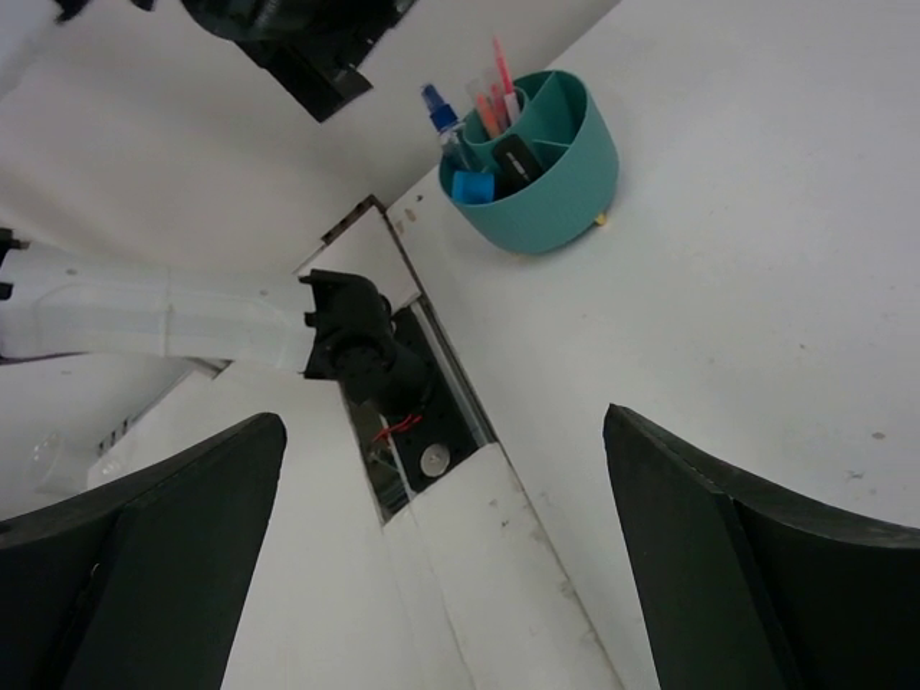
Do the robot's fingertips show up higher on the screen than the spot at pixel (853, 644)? yes
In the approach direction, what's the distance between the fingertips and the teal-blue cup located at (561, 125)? 41.3 centimeters
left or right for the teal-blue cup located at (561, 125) right
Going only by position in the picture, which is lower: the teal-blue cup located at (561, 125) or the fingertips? the fingertips
